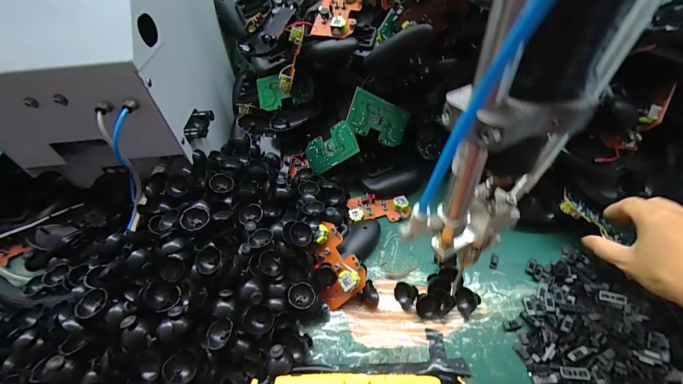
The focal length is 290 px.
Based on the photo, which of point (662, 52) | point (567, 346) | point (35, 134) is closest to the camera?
point (567, 346)

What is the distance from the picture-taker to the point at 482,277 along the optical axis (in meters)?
0.337

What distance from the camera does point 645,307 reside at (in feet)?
0.929

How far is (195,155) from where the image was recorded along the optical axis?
0.402m

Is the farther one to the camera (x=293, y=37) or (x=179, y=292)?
(x=293, y=37)

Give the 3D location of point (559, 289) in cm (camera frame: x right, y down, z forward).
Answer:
(23.5, 10.5, 31.3)

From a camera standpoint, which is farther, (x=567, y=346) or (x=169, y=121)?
(x=169, y=121)

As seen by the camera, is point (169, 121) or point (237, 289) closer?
point (237, 289)

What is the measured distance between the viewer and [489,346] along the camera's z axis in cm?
28.7

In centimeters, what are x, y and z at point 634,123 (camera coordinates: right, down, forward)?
(36.4, -8.5, 36.2)

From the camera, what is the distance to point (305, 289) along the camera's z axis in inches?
12.40

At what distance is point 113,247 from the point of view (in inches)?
12.48

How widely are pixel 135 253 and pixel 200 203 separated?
0.260 ft

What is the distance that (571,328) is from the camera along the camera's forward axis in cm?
27.8

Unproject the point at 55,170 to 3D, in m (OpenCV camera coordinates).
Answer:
(-0.437, -0.034, 0.444)

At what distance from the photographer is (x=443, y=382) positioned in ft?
0.838

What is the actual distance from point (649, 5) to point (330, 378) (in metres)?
0.320

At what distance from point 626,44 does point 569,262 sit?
10.97 inches

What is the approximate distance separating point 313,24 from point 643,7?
0.350 meters

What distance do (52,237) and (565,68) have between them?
0.582 metres

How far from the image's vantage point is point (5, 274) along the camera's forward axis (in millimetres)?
373

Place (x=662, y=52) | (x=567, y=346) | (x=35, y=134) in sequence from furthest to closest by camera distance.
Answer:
(x=35, y=134) > (x=662, y=52) > (x=567, y=346)

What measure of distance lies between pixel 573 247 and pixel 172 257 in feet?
1.474
